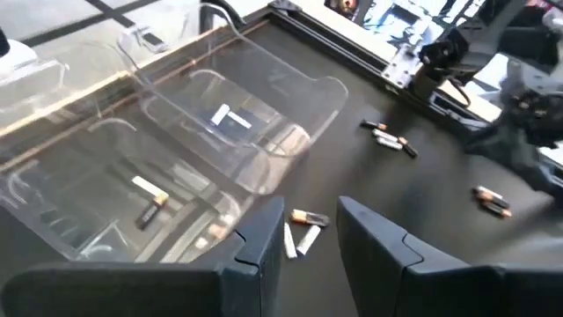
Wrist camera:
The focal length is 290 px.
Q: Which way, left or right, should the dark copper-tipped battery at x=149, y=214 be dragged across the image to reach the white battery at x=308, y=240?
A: Right
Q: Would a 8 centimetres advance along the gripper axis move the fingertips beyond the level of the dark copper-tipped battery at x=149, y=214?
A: No
